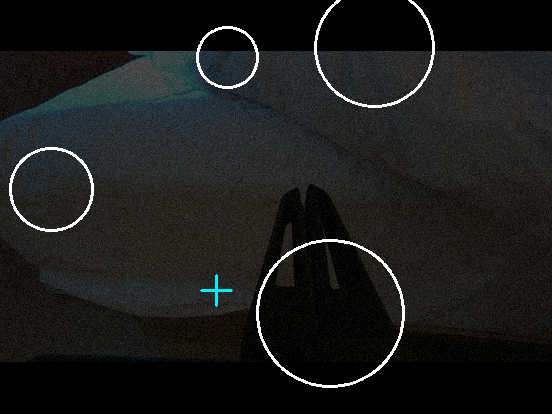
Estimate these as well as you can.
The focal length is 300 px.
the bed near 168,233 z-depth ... 44.5 centimetres
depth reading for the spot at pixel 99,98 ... 57.4 centimetres
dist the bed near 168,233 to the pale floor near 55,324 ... 66.6 centimetres
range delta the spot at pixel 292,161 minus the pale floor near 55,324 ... -43.8 centimetres
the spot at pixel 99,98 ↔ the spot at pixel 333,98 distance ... 47.4 centimetres
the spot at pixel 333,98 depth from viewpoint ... 35.2 centimetres
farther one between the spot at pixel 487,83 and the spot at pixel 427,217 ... the spot at pixel 427,217
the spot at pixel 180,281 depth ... 50.2 centimetres
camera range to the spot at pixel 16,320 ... 84.6 centimetres
